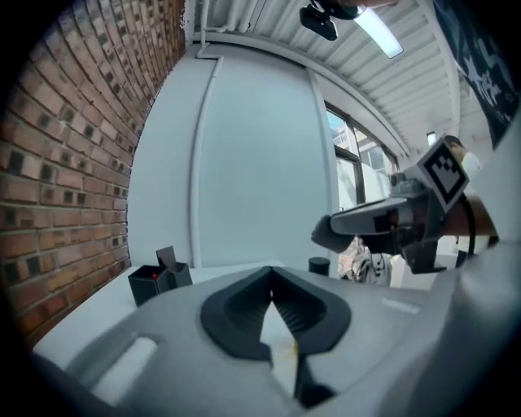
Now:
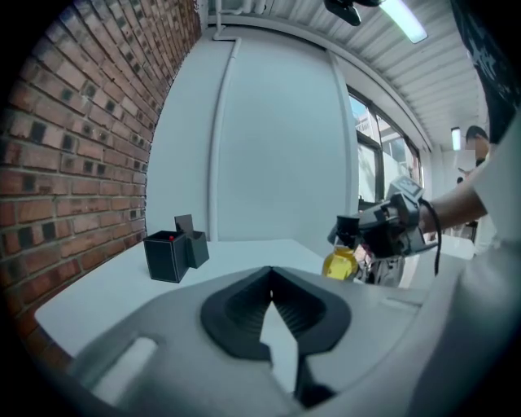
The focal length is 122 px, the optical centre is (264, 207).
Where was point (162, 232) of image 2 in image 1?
[145, 267]
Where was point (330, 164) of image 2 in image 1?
[310, 181]
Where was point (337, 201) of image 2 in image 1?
[317, 214]
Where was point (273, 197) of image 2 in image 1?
[255, 219]
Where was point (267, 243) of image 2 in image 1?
[252, 266]
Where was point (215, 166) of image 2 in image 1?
[195, 191]
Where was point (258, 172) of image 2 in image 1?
[239, 194]
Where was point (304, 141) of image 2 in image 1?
[284, 160]
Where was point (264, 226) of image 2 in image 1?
[248, 248]
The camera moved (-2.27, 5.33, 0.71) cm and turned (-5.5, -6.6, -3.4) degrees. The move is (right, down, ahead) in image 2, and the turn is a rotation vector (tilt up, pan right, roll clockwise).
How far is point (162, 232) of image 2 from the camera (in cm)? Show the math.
Match in image 1: (145, 267)
Lens distortion: too large to triangulate
Estimated depth ≈ 29.3 cm
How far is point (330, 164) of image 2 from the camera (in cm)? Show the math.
Match in image 1: (310, 181)
Lens distortion: too large to triangulate
Estimated depth ≈ 71.8 cm
